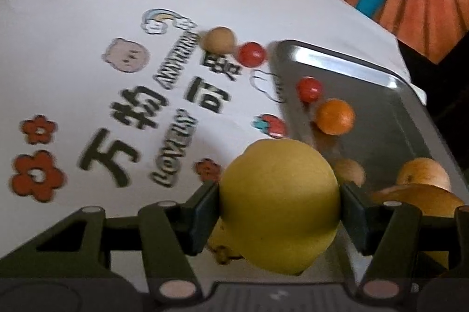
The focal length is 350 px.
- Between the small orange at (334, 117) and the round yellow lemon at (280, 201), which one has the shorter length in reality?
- the small orange
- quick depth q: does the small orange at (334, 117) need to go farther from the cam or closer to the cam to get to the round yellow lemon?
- closer
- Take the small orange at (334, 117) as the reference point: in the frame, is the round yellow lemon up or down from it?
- down
